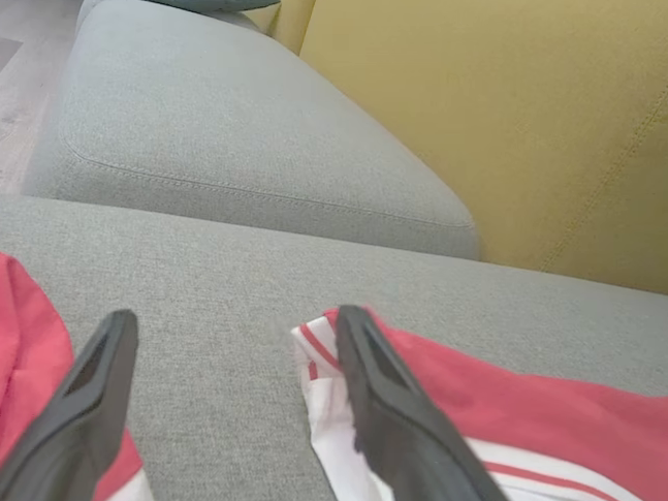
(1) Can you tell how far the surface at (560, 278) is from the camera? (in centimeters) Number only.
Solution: 52.8
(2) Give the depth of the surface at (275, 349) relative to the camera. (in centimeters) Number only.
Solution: 24.7
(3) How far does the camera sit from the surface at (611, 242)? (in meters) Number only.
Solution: 0.680
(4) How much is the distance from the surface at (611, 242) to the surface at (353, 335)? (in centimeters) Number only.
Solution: 67.0
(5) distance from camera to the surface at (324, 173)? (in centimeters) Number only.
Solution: 60.5
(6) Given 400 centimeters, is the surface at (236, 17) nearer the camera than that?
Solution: Yes.
